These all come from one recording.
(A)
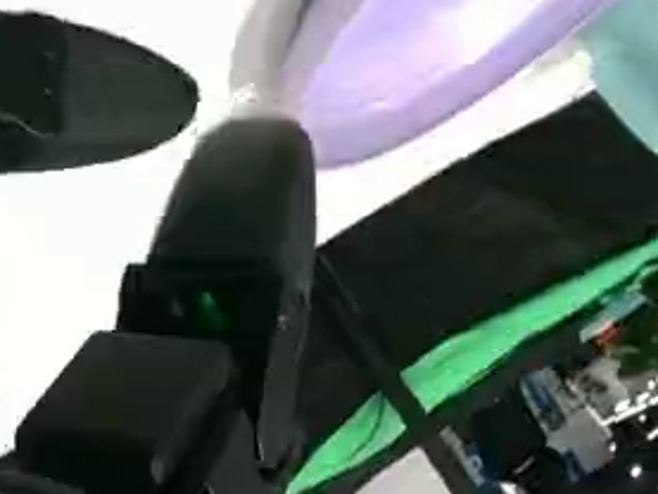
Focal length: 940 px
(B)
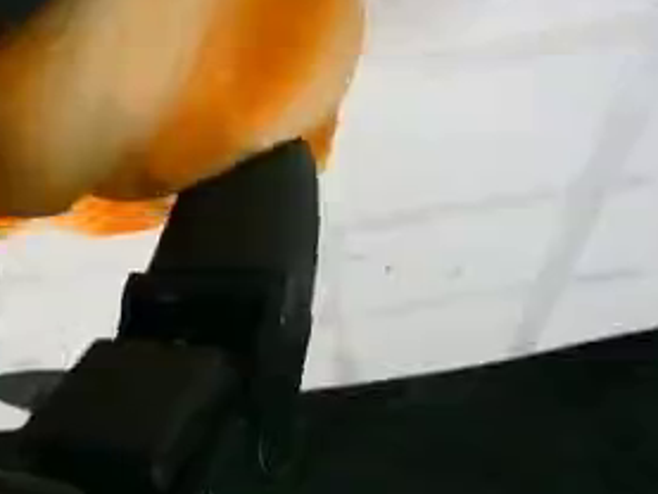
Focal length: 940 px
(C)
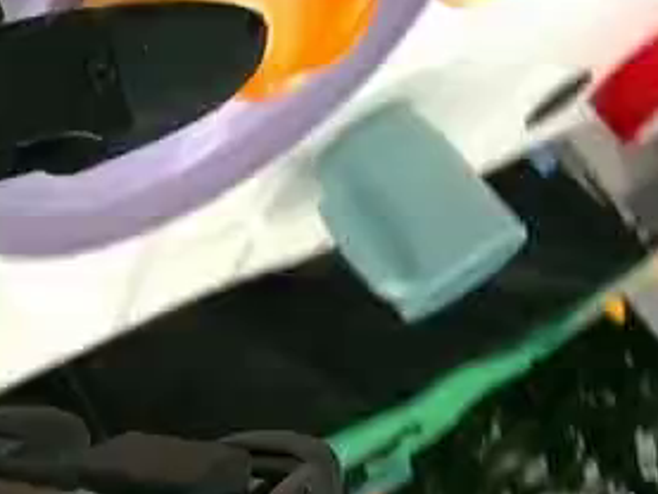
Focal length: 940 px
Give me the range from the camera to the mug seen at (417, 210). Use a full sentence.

The mug seen at (417, 210) is at a depth of 48.1 centimeters.

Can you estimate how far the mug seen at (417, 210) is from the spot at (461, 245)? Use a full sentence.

The 3D distance between the spot at (461, 245) and the mug seen at (417, 210) comes to 2.8 centimeters.

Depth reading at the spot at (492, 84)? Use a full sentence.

From the look of it, the spot at (492, 84) is 59.2 centimeters from the camera.

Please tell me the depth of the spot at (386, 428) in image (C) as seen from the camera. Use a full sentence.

The spot at (386, 428) in image (C) lies at roughly 102.6 centimeters from the camera.

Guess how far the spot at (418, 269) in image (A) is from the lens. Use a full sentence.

Measured from the camera, the spot at (418, 269) in image (A) is 98.1 centimeters away.

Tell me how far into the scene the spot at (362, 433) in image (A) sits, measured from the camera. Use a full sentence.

The camera is separated from the spot at (362, 433) in image (A) by 94.9 centimeters.

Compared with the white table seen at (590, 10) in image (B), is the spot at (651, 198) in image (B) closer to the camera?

no

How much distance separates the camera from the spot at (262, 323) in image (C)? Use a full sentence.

The camera sees the spot at (262, 323) in image (C) at a depth of 99.0 centimeters.

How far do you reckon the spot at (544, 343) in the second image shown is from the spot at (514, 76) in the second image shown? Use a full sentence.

The estimated distance from the spot at (514, 76) in the second image shown to the spot at (544, 343) in the second image shown is 24.3 centimeters.

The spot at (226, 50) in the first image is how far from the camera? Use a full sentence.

The depth at the spot at (226, 50) in the first image is 29.3 centimeters.

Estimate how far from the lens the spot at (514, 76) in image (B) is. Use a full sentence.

The picture puts the spot at (514, 76) in image (B) at a depth of 23.3 centimeters.

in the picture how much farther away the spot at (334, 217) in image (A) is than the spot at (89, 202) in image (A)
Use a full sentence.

The spot at (334, 217) in image (A) is farther from the camera than the spot at (89, 202) in image (A) by 22.9 centimeters.

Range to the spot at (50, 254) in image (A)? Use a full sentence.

The distance from the camera to the spot at (50, 254) in image (A) is 34.2 centimeters.

